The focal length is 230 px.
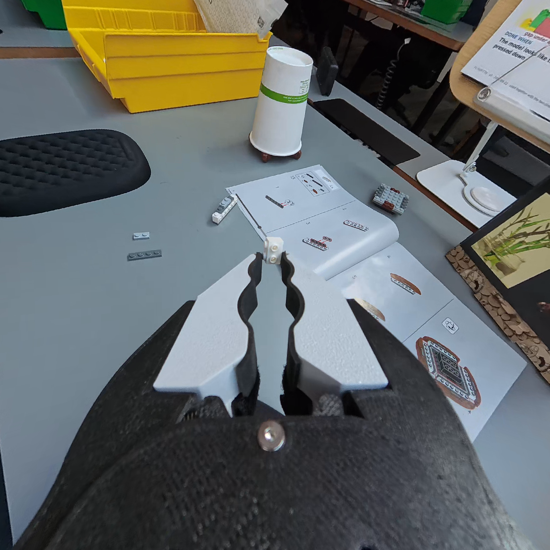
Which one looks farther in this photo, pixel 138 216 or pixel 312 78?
pixel 312 78

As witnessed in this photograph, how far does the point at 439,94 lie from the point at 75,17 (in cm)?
201.1

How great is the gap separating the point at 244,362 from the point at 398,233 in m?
0.32

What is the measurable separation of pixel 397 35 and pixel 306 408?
2060mm

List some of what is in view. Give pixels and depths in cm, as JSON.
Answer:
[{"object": "light grey plate", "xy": [141, 236], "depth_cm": 26.4}, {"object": "small white brick", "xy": [273, 250], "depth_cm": 14.5}, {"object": "thin dark rod", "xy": [248, 211], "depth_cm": 31.6}, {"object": "open instruction booklet", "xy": [357, 267], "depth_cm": 29.4}, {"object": "white-and-grey brick strip", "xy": [223, 209], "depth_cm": 29.0}, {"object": "dark grey plate", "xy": [144, 254], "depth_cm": 25.2}]

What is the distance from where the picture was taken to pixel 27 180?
0.852 ft

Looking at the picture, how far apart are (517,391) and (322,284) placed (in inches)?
11.52

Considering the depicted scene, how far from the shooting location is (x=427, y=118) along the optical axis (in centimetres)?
168.4

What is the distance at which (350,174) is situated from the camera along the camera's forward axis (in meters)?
0.40

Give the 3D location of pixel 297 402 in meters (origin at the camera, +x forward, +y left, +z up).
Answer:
(0.200, -0.020, -0.111)

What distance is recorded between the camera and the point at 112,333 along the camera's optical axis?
0.21 metres

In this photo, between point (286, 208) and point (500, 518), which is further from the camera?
point (286, 208)

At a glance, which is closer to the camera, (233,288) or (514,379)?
(233,288)

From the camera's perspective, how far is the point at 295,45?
251.6cm

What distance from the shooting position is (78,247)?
24.7 centimetres

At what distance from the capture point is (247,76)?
45.3cm

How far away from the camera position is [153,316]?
8.72 inches

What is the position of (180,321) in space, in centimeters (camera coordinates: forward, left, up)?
(8.5, 3.5, -1.7)
